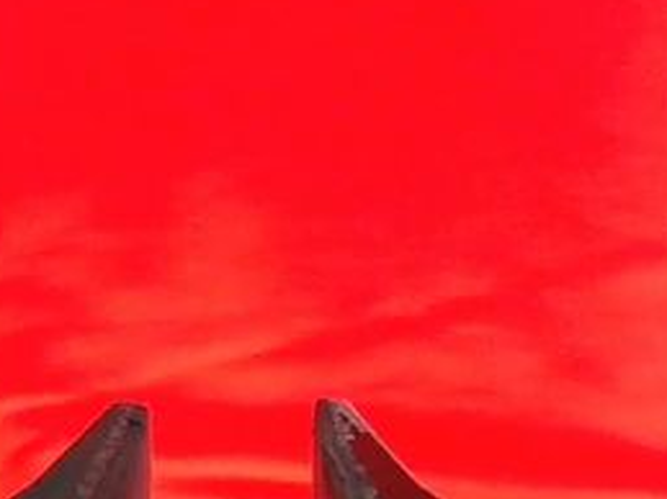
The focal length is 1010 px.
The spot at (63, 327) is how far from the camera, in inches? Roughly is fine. About 9 inches.
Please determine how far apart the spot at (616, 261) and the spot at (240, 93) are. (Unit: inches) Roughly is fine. Straight line: 5 inches.
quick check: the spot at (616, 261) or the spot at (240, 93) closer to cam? The spot at (240, 93), by the look of it.
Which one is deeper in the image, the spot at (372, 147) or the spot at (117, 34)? The spot at (372, 147) is the farther one.
